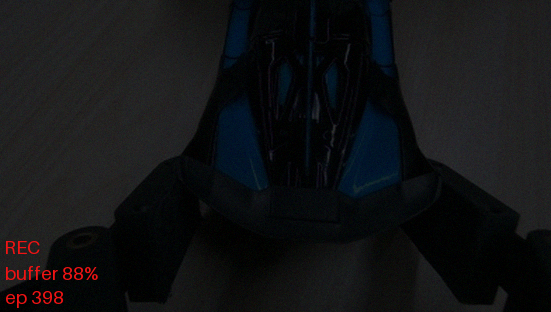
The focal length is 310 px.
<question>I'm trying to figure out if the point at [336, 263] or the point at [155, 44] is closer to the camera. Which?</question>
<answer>the point at [336, 263]</answer>
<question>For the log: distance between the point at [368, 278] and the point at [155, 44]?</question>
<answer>135 mm</answer>
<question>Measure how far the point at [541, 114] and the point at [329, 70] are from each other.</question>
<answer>100 mm</answer>
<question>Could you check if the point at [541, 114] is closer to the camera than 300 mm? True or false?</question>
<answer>true</answer>
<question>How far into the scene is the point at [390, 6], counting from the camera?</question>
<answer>97 mm</answer>
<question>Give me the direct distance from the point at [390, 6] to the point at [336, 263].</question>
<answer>85 mm</answer>
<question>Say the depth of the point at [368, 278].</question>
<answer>97 mm</answer>
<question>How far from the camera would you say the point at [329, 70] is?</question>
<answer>82 mm</answer>
